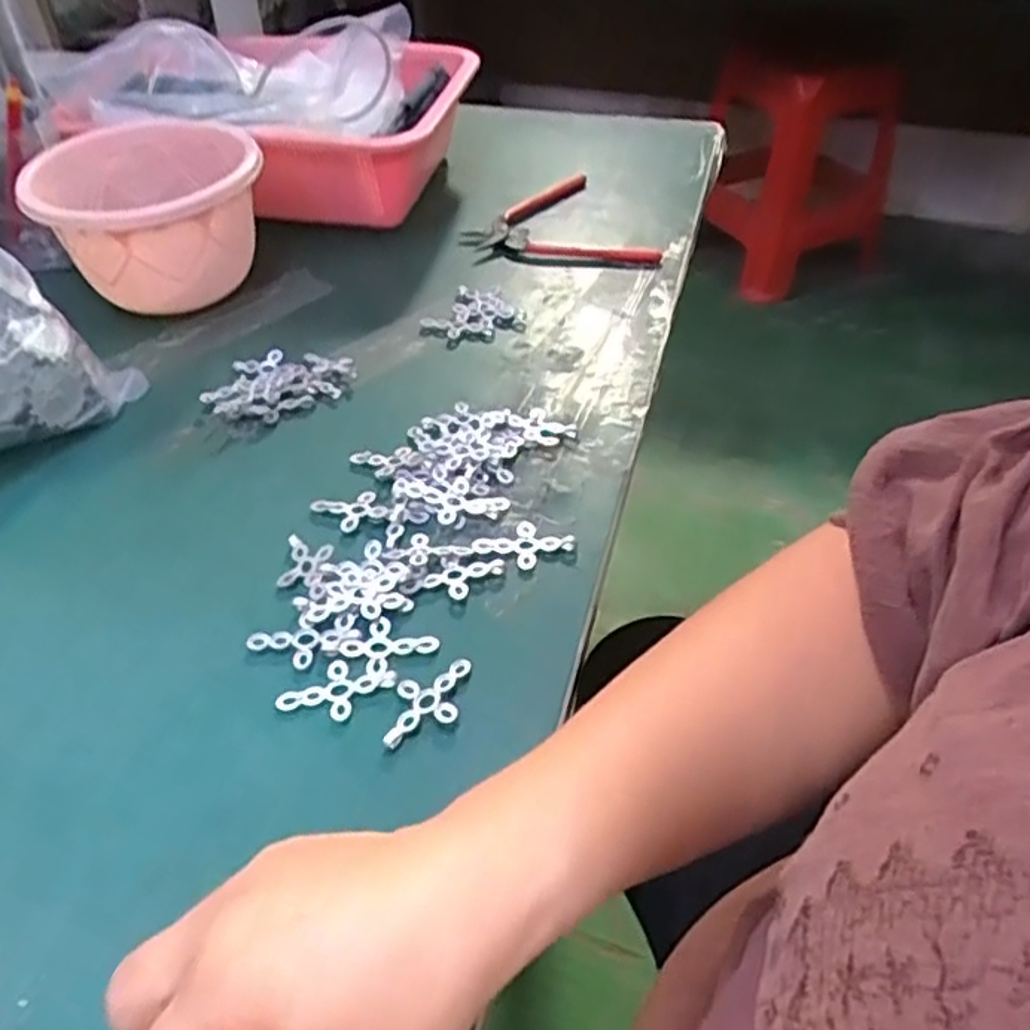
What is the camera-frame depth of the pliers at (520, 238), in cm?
65.4
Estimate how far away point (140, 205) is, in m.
0.531
